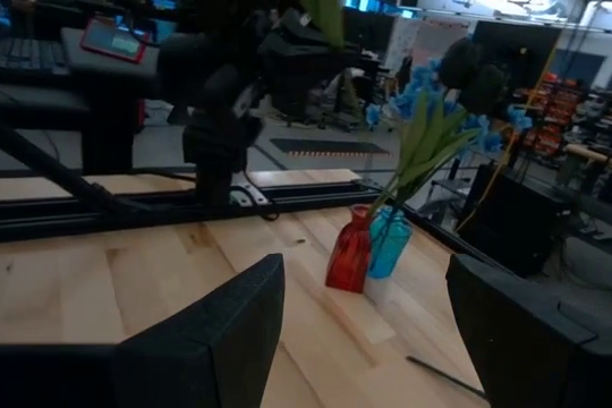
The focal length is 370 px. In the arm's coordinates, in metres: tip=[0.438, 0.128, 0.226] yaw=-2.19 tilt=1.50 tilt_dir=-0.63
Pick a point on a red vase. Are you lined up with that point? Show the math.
Red vase: at (346, 266)
Going straight down, the gripper lands: below the image
Offset right in the image ≈ 0.040 m
Offset up in the image ≈ 0.314 m
Image right, in the arm's axes = (cos(yaw), sin(yaw)) = (cos(-2.19), sin(-2.19)) = (-0.580, -0.814)
Image up, in the arm's axes = (-sin(yaw), cos(yaw)) = (0.814, -0.580)
Move = offset right × image right + offset up × image up = 0.040 × (-0.580, -0.814) + 0.314 × (0.814, -0.580) = (0.232, -0.215) m
New position = tip + move = (0.438, 0.128) + (0.232, -0.215) = (0.670, -0.087) m
Distance to move = √(0.232² + (-0.215)²) = 0.316 m
Lined up (within 0.02 m)? 0.316 ≥ 0.02, so no
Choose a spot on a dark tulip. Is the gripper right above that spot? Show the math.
Dark tulip: at (479, 98)
Going straight down, the gripper lands: below the image
Offset right in the image ≈ 0.113 m
Offset up in the image ≈ 0.243 m
Image right, in the arm's axes = (cos(yaw), sin(yaw)) = (cos(-2.19), sin(-2.19)) = (-0.580, -0.814)
Image up, in the arm's axes = (-sin(yaw), cos(yaw)) = (0.814, -0.580)
Move = offset right × image right + offset up × image up = 0.113 × (-0.580, -0.814) + 0.243 × (0.814, -0.580) = (0.132, -0.233) m
New position = tip + move = (0.438, 0.128) + (0.132, -0.233) = (0.570, -0.105) m
Distance to move = √(0.132² + (-0.233)²) = 0.268 m
Lined up (within 0.02 m)? 0.268 ≥ 0.02, so no
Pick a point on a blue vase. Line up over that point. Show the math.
Blue vase: at (391, 230)
Going straight down, the gripper lands: below the image
Offset right in the image ≈ 0.099 m
Offset up in the image ≈ 0.363 m
Image right, in the arm's axes = (cos(yaw), sin(yaw)) = (cos(-2.19), sin(-2.19)) = (-0.580, -0.814)
Image up, in the arm's axes = (-sin(yaw), cos(yaw)) = (0.814, -0.580)
Move = offset right × image right + offset up × image up = 0.099 × (-0.580, -0.814) + 0.363 × (0.814, -0.580) = (0.238, -0.291) m
New position = tip + move = (0.438, 0.128) + (0.238, -0.291) = (0.676, -0.163) m
Distance to move = √(0.238² + (-0.291)²) = 0.376 m
Lined up before the move (within 0.02 m)? 0.376 ≥ 0.02, so no
